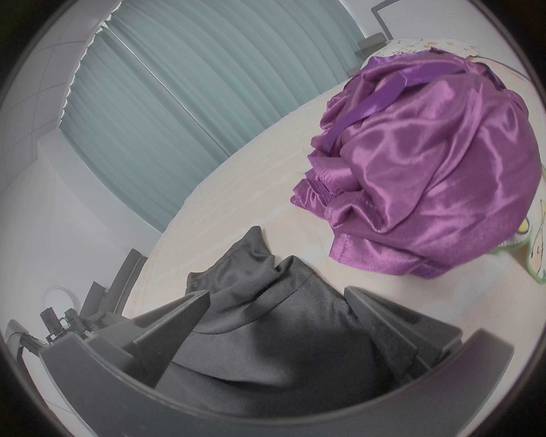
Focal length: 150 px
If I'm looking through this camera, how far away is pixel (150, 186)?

1496 millimeters.

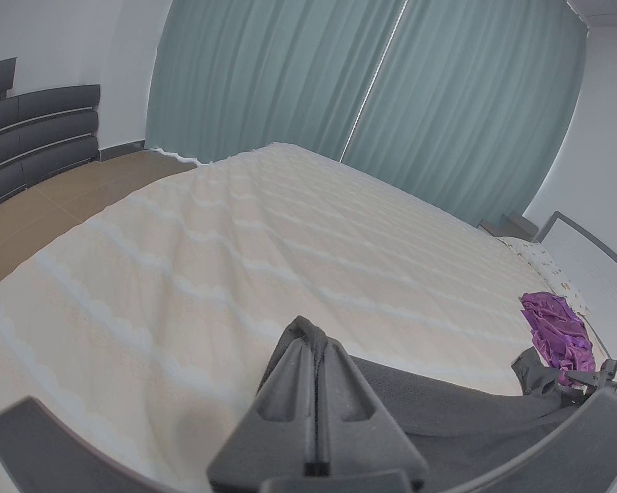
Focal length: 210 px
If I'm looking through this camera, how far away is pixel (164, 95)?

1217 millimeters.

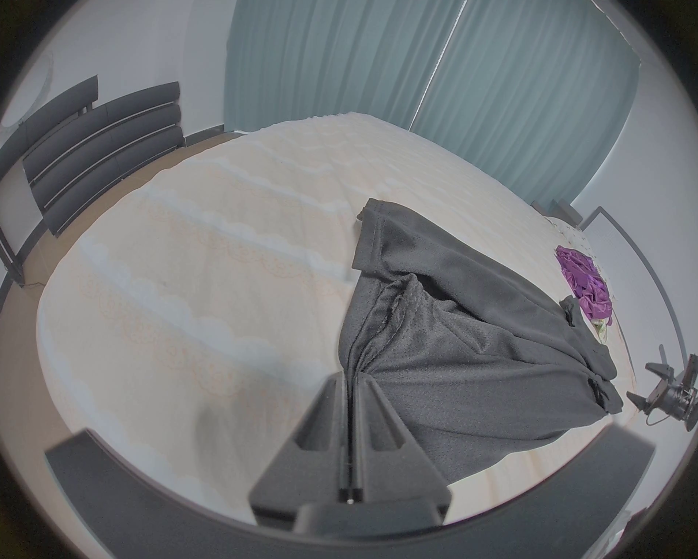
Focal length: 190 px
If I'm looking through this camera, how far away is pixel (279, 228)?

149 millimeters.

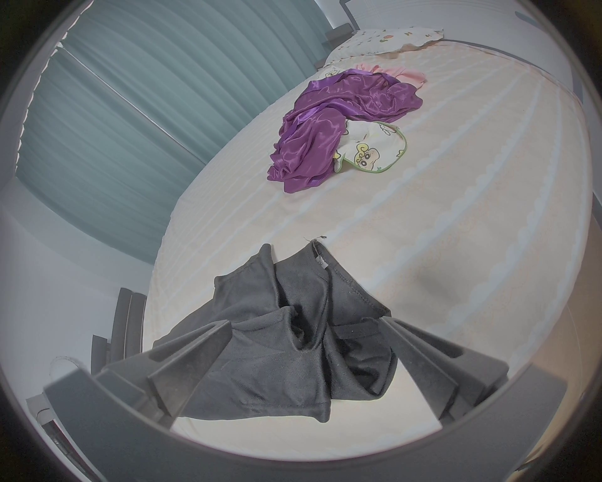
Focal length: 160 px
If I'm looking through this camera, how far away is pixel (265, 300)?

203 millimeters.

